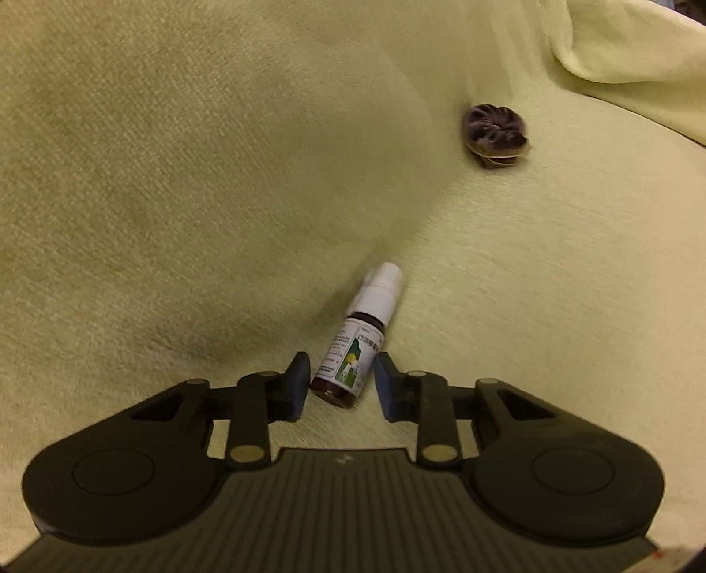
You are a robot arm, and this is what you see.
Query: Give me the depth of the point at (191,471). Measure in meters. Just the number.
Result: 0.05
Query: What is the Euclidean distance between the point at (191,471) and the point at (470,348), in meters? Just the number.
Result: 0.13
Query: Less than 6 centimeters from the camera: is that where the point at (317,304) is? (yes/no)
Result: No
